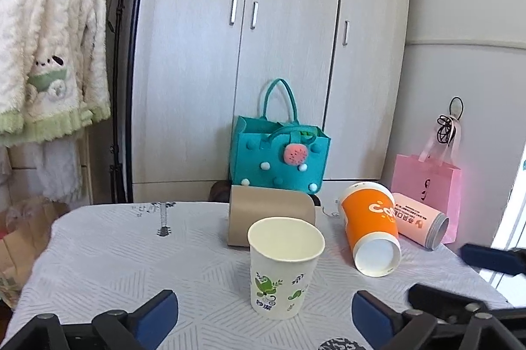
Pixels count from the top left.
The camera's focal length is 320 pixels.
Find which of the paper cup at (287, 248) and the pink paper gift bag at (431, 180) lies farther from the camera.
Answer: The pink paper gift bag
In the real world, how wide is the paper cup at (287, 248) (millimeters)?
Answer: 54 millimetres
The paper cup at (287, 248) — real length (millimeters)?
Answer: 95 millimetres
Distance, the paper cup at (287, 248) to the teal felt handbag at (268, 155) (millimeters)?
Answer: 669 millimetres
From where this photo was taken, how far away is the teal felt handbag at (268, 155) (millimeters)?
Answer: 920 millimetres
